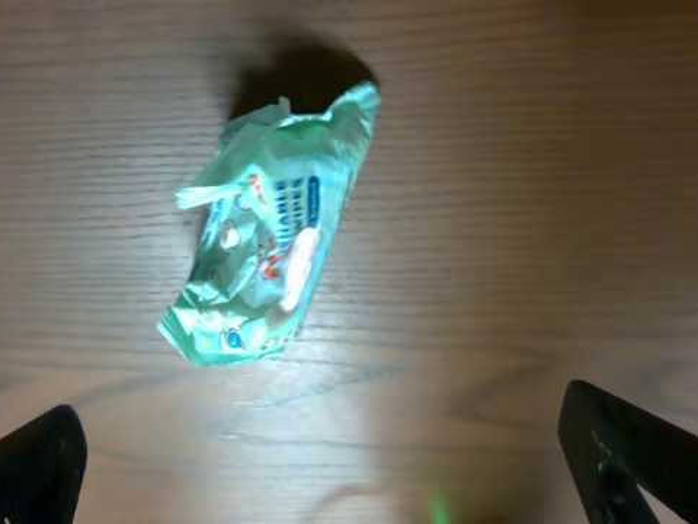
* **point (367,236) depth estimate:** 0.211 meters.
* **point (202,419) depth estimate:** 0.260 meters.
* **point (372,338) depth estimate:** 0.241 meters.
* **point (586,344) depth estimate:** 0.257 meters.
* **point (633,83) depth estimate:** 0.188 meters.
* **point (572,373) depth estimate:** 0.267 meters.
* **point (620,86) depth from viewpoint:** 0.188 meters.
